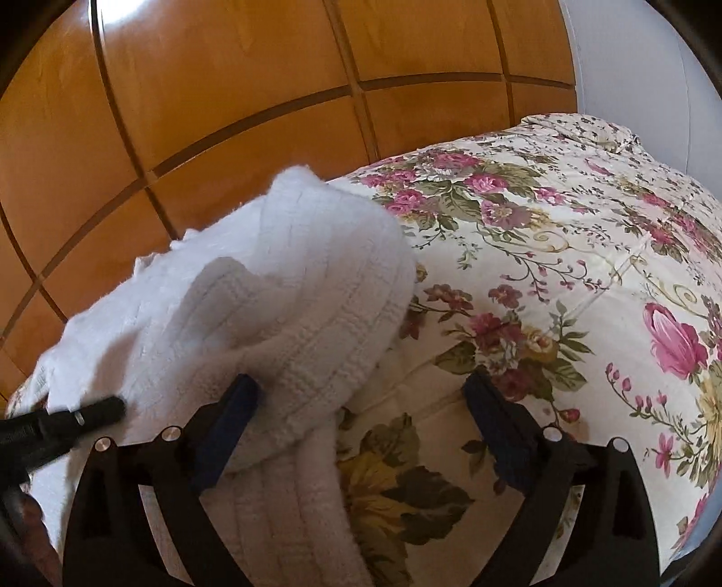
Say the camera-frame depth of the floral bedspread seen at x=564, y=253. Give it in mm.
Roughly 160 mm from the viewpoint.
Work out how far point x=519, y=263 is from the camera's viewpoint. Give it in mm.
It's about 163 mm away.
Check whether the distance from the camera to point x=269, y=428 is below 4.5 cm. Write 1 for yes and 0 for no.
0
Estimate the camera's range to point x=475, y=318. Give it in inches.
I'd estimate 5.4 in.
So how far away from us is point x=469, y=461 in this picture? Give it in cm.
It's 8.8 cm away.
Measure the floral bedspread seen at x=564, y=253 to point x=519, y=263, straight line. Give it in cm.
approx 4.3 cm
